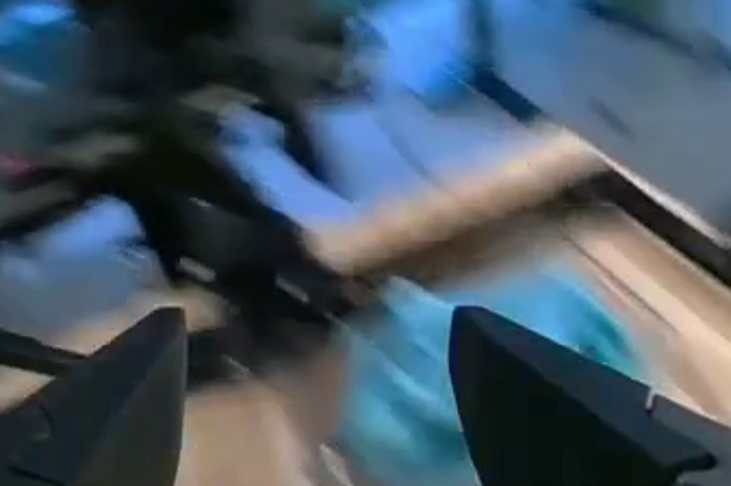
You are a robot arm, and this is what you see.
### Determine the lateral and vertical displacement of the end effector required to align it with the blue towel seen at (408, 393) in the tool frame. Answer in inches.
3.5 in to the right, 9.1 in down.

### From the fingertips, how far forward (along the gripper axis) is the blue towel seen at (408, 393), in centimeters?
31.6 cm.

